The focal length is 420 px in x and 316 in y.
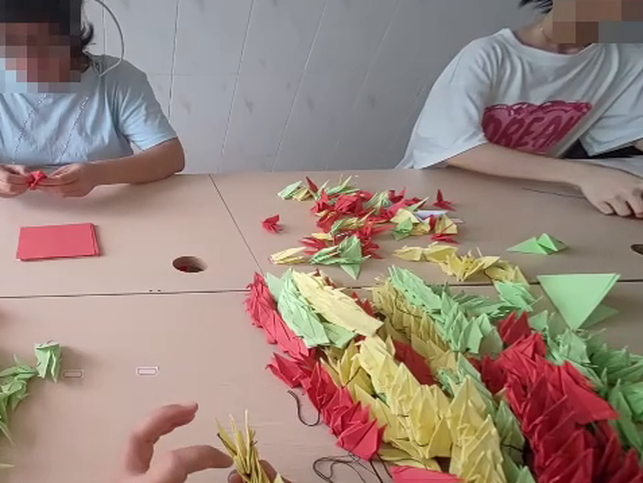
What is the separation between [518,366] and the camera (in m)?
0.54

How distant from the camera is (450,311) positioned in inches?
23.34

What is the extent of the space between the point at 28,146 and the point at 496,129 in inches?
40.57

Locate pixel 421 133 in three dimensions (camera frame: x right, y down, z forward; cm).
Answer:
(17.7, -28.9, 119.9)

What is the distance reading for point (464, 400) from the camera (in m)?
0.43

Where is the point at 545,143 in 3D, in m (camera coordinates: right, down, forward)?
(0.446, -0.262, 1.384)

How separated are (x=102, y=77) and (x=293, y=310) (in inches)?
30.03

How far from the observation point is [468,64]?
3.956ft

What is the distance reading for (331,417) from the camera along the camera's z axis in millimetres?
416

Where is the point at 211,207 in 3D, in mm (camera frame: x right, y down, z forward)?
(-196, -92, 842)

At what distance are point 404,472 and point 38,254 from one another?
1.894 ft

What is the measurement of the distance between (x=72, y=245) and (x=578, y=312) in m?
0.70

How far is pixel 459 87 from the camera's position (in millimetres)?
1211

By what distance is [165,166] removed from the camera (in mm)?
920

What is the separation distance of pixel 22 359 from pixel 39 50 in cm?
70.6

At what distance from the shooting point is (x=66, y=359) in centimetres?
40.0

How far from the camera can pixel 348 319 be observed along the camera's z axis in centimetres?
49.3

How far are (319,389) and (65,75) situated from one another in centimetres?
79.5
